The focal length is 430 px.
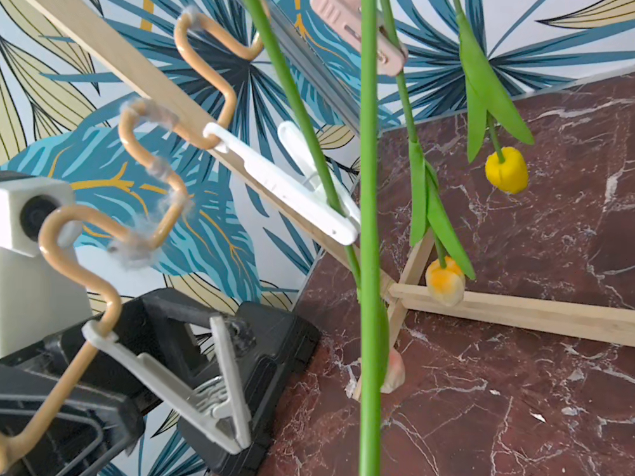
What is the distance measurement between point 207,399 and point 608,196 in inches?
17.40

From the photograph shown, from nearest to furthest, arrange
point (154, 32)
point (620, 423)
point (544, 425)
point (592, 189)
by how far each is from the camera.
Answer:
point (620, 423)
point (544, 425)
point (592, 189)
point (154, 32)

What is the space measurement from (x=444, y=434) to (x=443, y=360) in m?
0.081

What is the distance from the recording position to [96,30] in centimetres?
36.1

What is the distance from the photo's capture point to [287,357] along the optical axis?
24.60 inches

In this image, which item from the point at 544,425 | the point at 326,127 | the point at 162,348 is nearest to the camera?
the point at 162,348

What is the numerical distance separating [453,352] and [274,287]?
1.431 feet

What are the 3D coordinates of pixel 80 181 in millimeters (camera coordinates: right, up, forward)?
(-334, 70, 661)

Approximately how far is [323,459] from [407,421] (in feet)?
0.431

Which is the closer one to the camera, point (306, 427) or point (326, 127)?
point (306, 427)

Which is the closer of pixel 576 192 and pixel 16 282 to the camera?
pixel 16 282

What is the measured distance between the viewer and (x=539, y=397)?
1.227 ft

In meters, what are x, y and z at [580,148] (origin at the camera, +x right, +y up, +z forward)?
(0.319, 0.100, 0.500)

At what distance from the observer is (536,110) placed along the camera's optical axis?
590mm

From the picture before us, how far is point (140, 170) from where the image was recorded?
70.2 centimetres

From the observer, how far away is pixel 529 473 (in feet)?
1.128

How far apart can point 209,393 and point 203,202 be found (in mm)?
549

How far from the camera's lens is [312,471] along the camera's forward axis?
528mm

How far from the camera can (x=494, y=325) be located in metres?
0.453

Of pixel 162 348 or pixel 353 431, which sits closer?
pixel 162 348

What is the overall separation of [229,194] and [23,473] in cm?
62.2

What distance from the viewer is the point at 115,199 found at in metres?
0.684

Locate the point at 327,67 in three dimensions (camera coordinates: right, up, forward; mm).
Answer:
(24, 300, 860)
